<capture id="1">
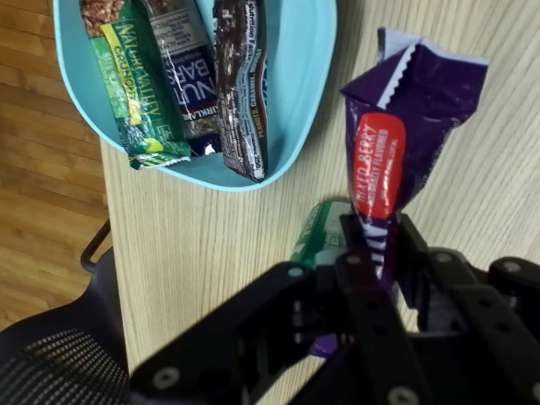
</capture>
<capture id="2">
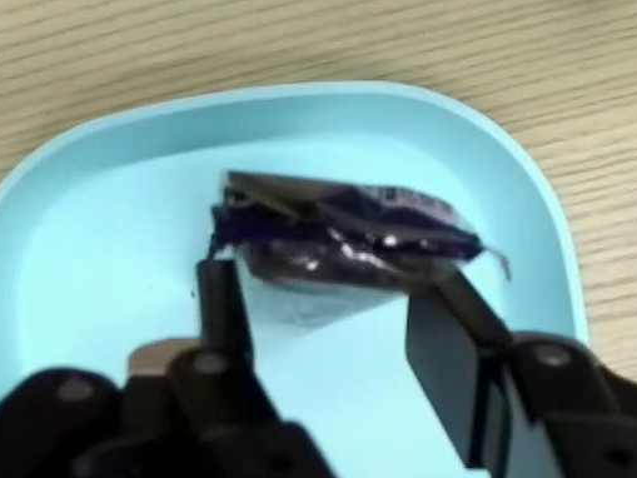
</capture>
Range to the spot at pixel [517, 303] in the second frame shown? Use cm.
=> Approx. 30.3 centimeters.
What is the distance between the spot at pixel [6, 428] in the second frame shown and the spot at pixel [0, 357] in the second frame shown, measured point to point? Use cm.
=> Approx. 18.1 centimeters.
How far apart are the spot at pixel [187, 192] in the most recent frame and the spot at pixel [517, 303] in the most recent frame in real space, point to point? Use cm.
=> Approx. 10.9 centimeters.
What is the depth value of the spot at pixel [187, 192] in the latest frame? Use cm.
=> Approx. 29.2 centimeters.
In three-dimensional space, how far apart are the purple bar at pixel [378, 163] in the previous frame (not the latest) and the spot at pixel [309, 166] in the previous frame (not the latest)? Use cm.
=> Approx. 18.7 centimeters.
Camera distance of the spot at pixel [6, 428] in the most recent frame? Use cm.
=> Approx. 10.7 centimeters.
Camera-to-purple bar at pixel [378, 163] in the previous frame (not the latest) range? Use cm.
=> Approx. 13.1 centimeters.
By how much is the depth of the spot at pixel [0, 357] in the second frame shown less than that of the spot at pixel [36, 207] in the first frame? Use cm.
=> 139.0 centimeters.
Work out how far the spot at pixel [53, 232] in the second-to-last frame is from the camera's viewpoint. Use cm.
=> Approx. 170.7 centimeters.
